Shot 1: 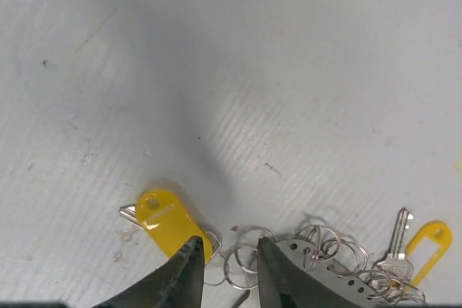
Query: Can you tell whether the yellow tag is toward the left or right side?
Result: left
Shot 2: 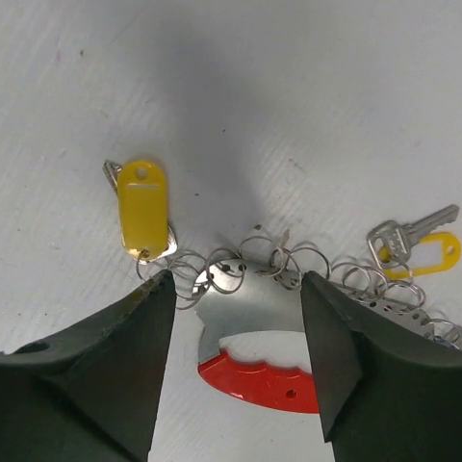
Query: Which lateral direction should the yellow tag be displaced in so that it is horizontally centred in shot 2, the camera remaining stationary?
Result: right
